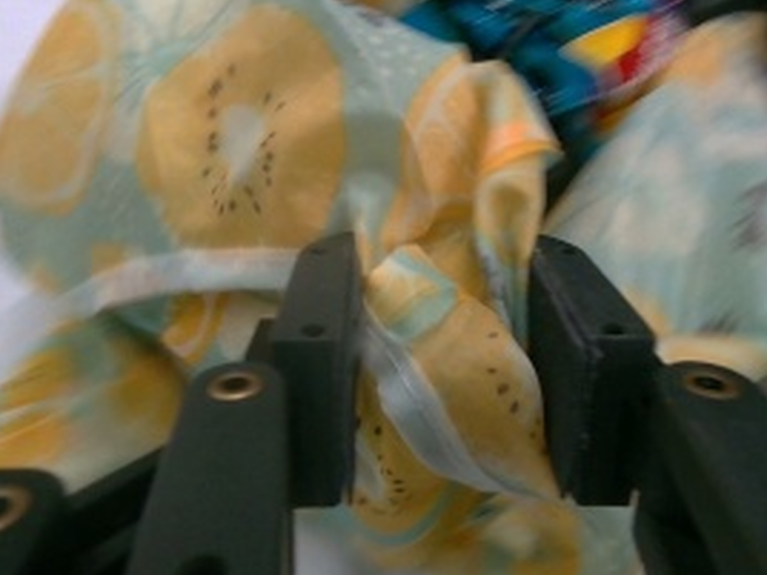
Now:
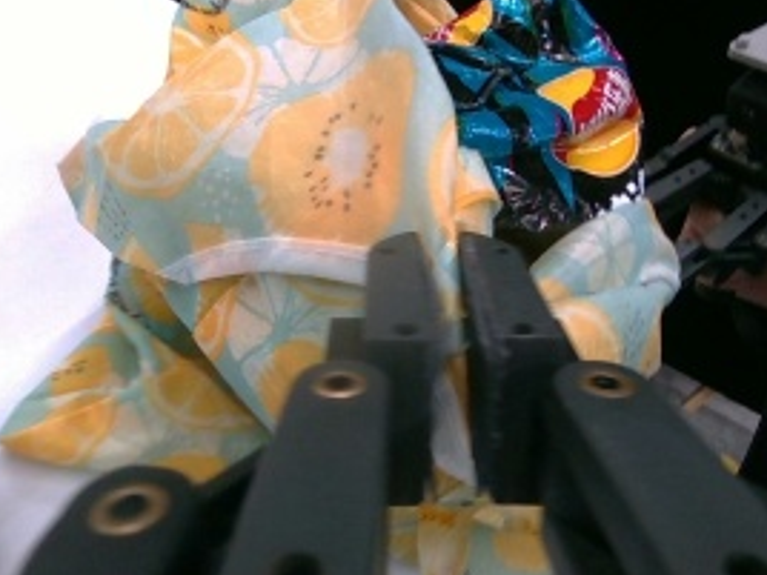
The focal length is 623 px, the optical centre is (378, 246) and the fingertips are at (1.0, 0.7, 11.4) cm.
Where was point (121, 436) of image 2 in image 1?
[76, 453]
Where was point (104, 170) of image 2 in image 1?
out of view
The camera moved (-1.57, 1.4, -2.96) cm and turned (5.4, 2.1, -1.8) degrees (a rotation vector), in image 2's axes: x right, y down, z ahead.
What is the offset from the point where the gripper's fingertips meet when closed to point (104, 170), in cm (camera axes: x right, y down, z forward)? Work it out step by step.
Match in image 1: out of view, so can't triangulate
Depth by eye ~ 15.9 cm
Right of the camera = (x - centre x) * depth / focal length = (104 - 378) * 15.9 / 623 = -7.0 cm
Down from the camera = (y - centre y) * depth / focal length = (170 - 246) * 15.9 / 623 = -1.9 cm
From the fingertips = (right, down, depth) - fingertips = (-7.0, -1.9, 15.9) - (1.0, 0.7, 11.4) = (-8.0, -2.6, 4.5) cm
Is that point where the fingertips would close? no
